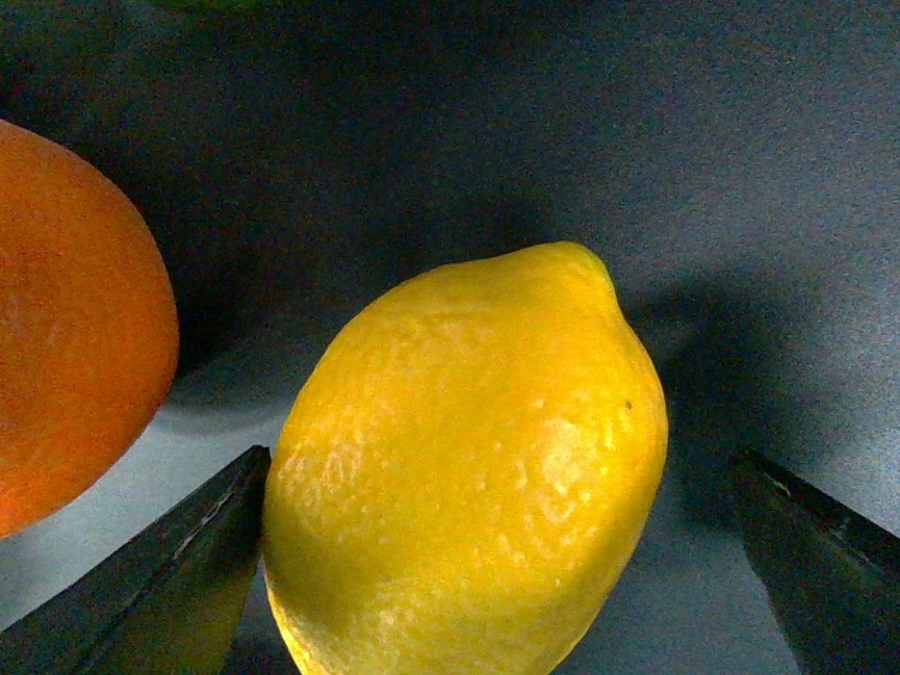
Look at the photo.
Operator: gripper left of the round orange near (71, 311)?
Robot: No
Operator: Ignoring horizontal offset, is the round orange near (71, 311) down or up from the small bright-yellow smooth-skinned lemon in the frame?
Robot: up
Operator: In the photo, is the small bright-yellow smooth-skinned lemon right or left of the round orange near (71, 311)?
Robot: right
